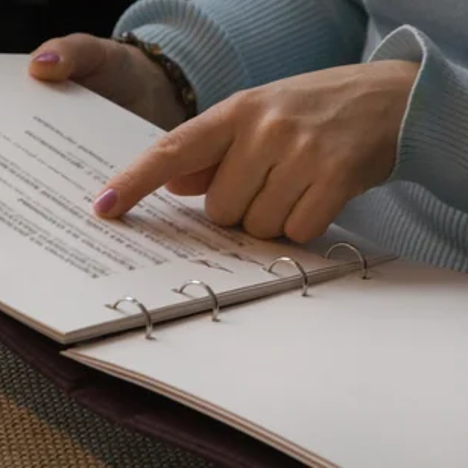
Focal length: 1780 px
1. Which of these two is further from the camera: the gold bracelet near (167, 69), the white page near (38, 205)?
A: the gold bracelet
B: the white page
A
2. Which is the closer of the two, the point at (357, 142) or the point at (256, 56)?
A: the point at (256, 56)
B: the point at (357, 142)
B
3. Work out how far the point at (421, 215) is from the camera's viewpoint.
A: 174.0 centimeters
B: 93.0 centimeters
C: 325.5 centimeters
B
